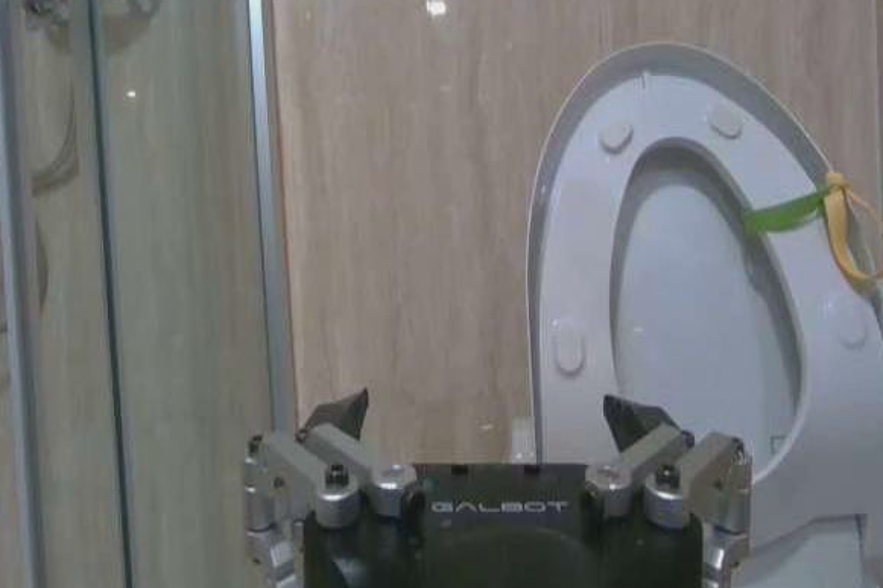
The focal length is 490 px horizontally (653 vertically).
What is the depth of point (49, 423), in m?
0.463
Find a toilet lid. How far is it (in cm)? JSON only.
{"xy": [701, 321], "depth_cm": 59.0}
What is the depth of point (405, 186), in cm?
86.3
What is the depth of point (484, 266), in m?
0.847
